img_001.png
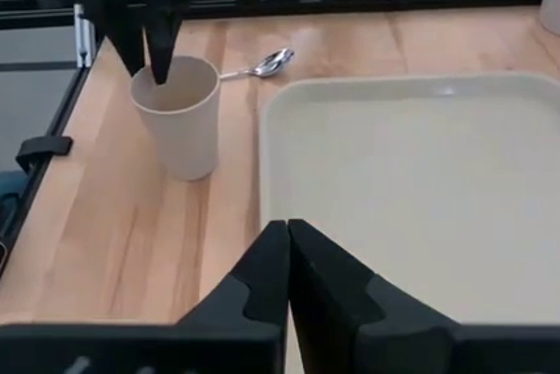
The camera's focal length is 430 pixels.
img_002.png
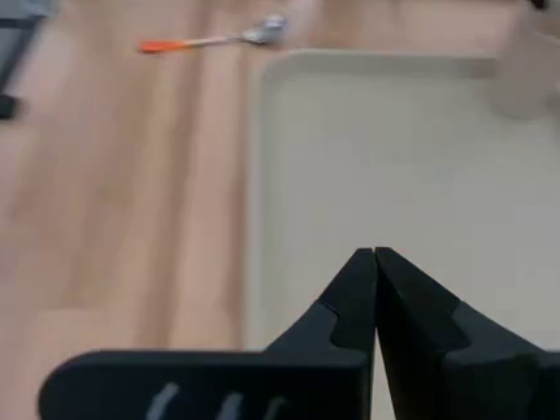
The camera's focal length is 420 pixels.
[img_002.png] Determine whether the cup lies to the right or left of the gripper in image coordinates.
right

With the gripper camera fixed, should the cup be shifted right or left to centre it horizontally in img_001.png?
right

